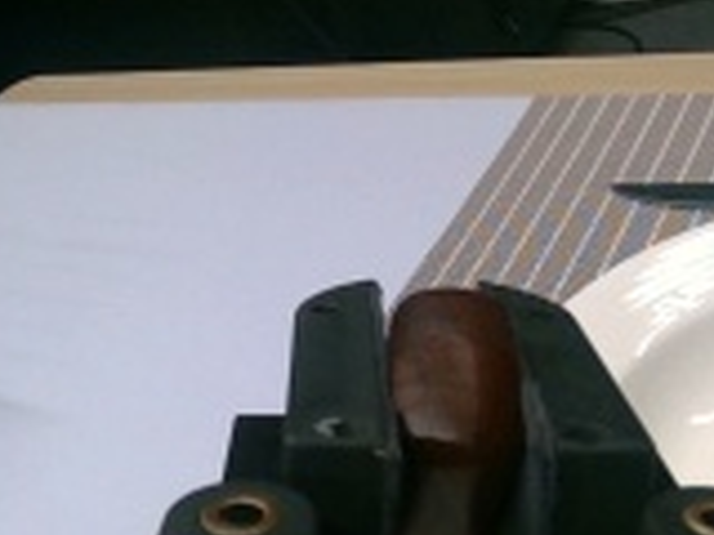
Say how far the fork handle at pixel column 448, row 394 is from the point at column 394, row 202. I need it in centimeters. 36.8 centimeters
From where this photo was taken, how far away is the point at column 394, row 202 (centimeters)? 45.3 centimeters
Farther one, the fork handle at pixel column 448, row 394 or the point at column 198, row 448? the point at column 198, row 448
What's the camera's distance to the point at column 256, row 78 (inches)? 25.8 inches
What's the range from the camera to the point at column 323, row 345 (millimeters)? 92 millimeters
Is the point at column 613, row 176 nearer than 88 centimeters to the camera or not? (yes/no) yes
